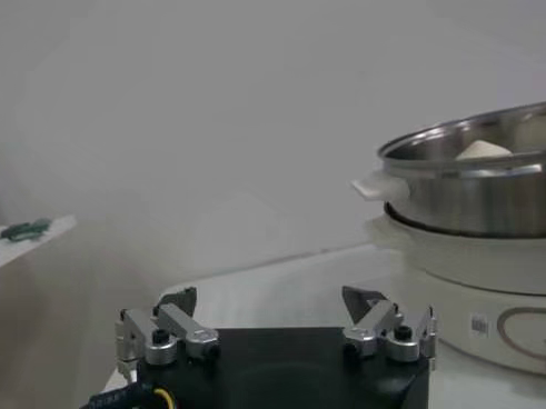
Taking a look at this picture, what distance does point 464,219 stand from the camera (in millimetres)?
346

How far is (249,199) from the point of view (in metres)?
0.748

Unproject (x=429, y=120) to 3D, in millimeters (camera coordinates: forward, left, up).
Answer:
(708, -292, 157)

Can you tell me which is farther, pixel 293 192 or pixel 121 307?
pixel 121 307

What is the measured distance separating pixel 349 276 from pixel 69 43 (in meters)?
0.670

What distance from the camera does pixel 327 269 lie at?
68.7cm

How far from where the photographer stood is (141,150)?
0.722 metres

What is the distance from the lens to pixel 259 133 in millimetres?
714

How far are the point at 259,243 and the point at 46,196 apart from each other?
465 millimetres

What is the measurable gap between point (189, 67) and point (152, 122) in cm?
12.8

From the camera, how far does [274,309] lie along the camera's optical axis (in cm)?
59.2

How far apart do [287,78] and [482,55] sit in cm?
34.5

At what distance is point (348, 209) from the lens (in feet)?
2.468

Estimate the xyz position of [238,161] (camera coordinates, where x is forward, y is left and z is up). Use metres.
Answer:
(0.728, 0.070, 0.084)

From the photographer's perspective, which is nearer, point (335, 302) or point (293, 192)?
point (335, 302)

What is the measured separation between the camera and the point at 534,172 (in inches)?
12.04

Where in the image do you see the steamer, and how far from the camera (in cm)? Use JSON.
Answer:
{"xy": [498, 167], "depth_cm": 31.7}

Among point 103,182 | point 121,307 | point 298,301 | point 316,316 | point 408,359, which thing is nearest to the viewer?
point 408,359
